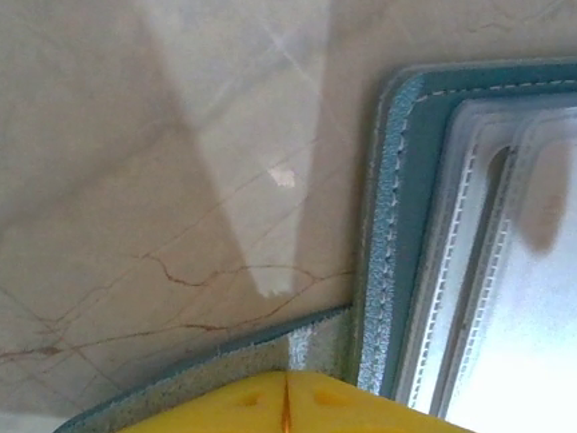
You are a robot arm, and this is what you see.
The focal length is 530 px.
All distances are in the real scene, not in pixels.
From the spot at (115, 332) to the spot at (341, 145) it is four centimetres.
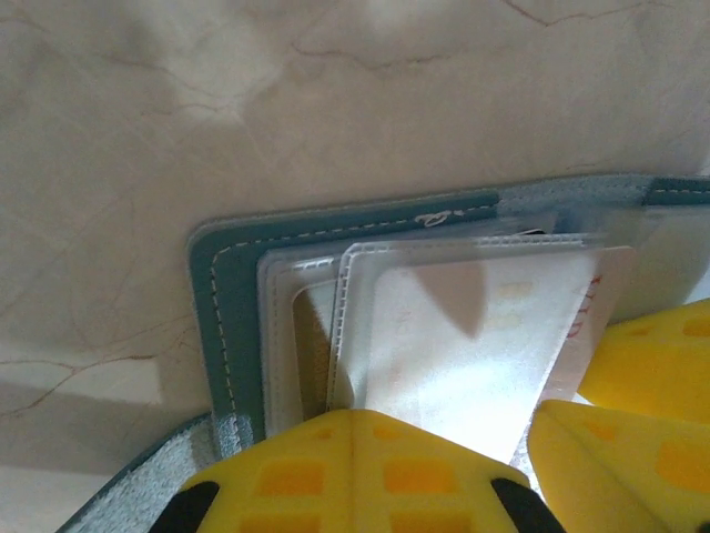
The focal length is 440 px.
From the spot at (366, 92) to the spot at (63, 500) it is nine centimetres.
